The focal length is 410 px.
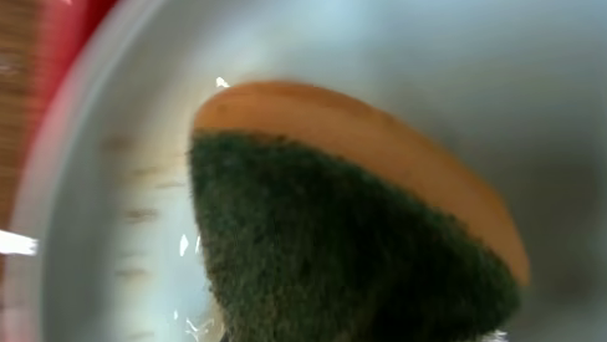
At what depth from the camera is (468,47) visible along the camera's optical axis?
7.8 centimetres

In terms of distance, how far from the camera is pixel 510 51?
7.9 centimetres

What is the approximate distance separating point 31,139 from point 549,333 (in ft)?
0.422

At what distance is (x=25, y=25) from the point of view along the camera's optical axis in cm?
7.6

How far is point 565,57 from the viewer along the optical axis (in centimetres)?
8.0

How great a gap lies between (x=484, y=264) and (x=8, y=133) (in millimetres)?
107

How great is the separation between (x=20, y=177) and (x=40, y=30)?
32mm

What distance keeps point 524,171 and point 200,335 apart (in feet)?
0.267

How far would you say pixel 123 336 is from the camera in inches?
3.77

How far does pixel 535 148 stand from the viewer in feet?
0.282

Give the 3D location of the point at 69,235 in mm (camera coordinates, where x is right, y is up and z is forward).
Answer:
(-53, -15, 87)

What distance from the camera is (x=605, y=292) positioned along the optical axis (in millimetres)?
98

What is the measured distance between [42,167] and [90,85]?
2.2cm

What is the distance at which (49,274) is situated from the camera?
0.293 ft

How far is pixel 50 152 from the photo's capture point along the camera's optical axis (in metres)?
0.081

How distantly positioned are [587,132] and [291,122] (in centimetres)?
6.0

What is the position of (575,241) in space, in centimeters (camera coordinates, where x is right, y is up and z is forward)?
(6.1, -1.6, 9.4)

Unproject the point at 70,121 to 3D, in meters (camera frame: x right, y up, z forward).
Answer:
(-0.048, 0.010, 0.079)
